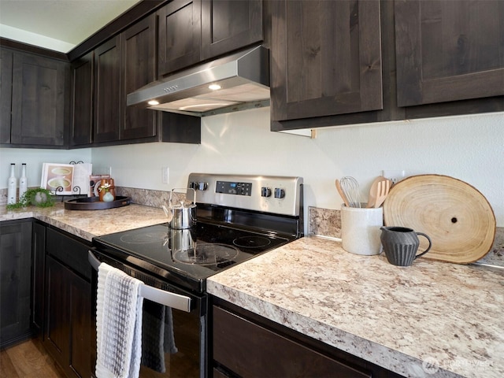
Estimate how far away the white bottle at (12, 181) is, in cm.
231.1
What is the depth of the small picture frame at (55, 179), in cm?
247.1
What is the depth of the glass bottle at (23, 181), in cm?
235.4
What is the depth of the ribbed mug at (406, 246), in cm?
90.7
